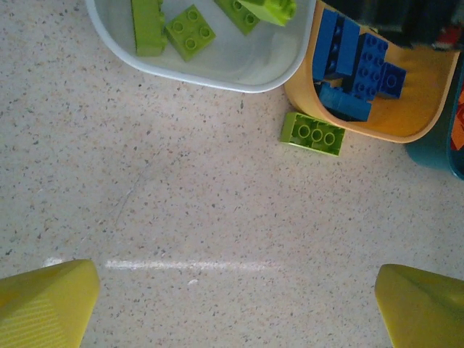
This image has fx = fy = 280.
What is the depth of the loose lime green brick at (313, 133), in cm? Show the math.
Real size ≈ 6.8 cm
Edges: (282, 125), (341, 141)
Size in pixels = sqrt((341 - 282)^2 + (141 - 125)^2) = 61 px
Depth = focal length * real size / size in pixels = 280 * 6.8 / 61 = 31.2 cm
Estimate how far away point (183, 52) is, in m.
0.242
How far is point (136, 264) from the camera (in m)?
0.276
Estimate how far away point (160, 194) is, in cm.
27.3
